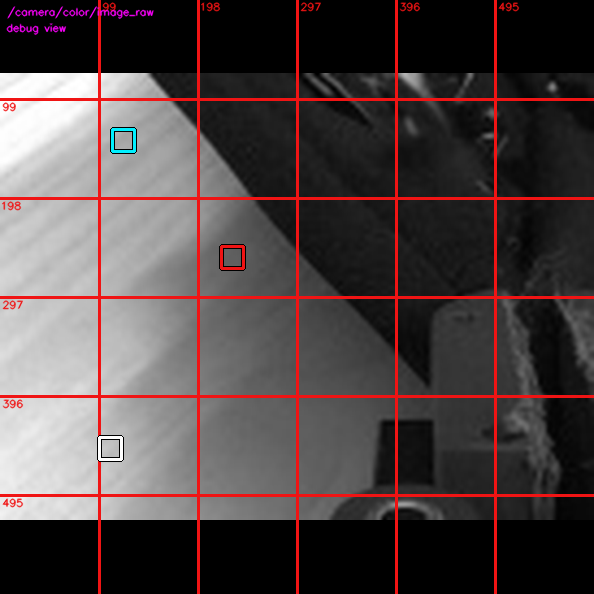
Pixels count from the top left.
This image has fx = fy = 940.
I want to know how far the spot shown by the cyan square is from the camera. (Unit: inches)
8.5 inches
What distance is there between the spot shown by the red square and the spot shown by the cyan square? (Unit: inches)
1.5 inches
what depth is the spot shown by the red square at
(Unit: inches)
7.9 inches
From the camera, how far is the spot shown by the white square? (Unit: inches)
6.9 inches
